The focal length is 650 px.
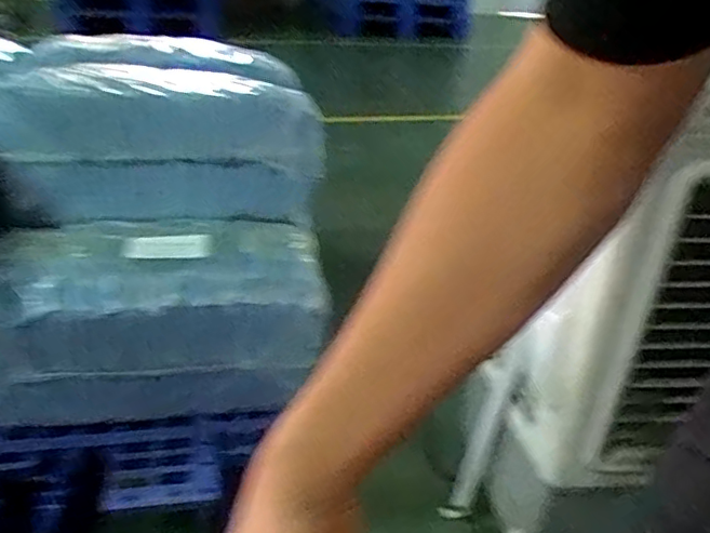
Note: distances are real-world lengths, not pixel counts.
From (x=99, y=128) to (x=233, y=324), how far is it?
418 millimetres

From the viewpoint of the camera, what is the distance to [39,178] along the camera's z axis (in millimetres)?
1070

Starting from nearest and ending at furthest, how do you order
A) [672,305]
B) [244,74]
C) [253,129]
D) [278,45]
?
[672,305] → [253,129] → [244,74] → [278,45]

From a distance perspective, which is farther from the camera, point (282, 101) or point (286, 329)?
point (282, 101)

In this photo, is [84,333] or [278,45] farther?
[278,45]

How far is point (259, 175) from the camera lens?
1196mm

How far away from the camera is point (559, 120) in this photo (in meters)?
0.288

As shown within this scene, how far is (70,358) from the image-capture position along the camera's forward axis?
0.940 meters

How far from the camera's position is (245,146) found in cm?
116.7

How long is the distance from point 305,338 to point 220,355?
14.1cm

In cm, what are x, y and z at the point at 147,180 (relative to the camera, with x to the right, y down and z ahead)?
(-36.4, -15.1, 112.7)

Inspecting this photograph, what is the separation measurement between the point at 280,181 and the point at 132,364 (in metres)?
0.439

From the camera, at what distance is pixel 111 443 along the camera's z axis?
1020mm

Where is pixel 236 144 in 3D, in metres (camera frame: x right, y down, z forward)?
(-0.214, -0.219, 1.159)

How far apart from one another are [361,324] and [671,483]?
0.908 feet

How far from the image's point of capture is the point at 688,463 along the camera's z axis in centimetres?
44.9

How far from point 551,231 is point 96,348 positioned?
80.6cm

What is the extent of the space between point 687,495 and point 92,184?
3.236ft

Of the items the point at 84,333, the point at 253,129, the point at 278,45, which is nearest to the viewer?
the point at 84,333

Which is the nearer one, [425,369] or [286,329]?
[425,369]

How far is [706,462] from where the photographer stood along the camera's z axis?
442mm

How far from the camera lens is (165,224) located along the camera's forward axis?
45.69 inches

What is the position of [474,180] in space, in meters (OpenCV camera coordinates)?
(0.056, -0.041, 0.306)
